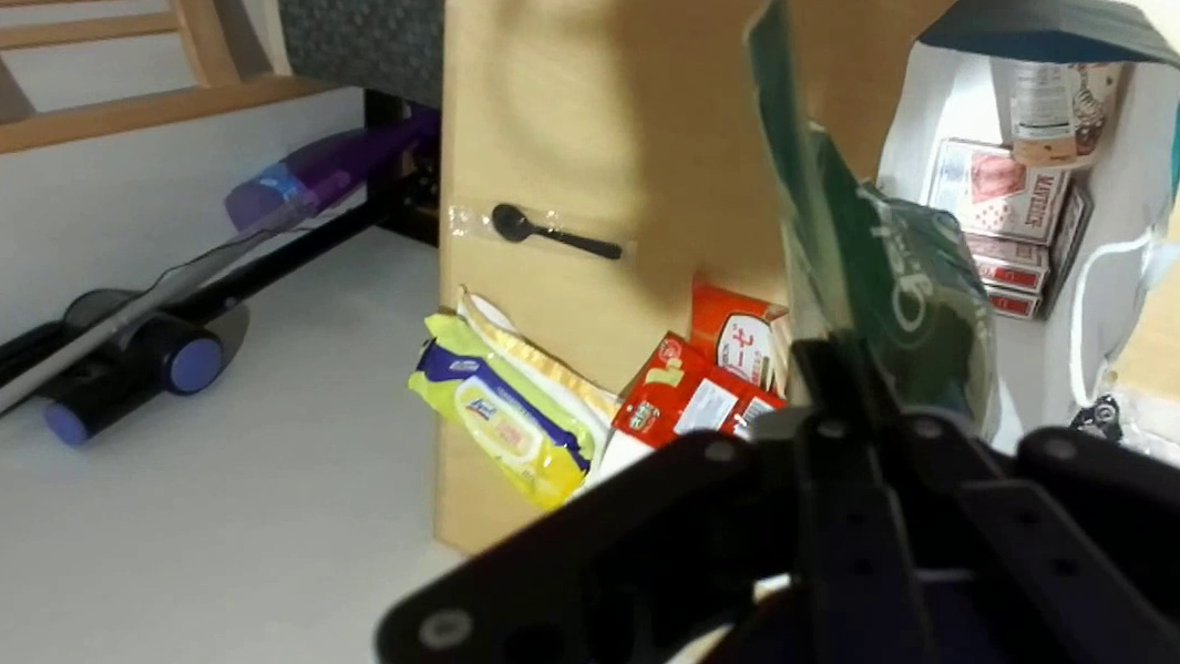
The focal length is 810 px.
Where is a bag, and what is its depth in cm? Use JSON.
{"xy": [1052, 26], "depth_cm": 36.1}
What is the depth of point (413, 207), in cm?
167.9
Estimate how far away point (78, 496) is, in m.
1.006
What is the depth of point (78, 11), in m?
1.003
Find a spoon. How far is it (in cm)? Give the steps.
Pixel: (554, 233)
Endpoints: (491, 216), (612, 261)
Size in pixels = √((612 - 491)² + (261 - 216)²) = 129 px
Real size ≈ 12.8 cm
Depth = focal length · real size / size in pixels = 810 · 12.8 / 129 = 80.4 cm
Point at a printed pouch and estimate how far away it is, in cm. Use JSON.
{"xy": [1058, 108], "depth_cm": 51.8}
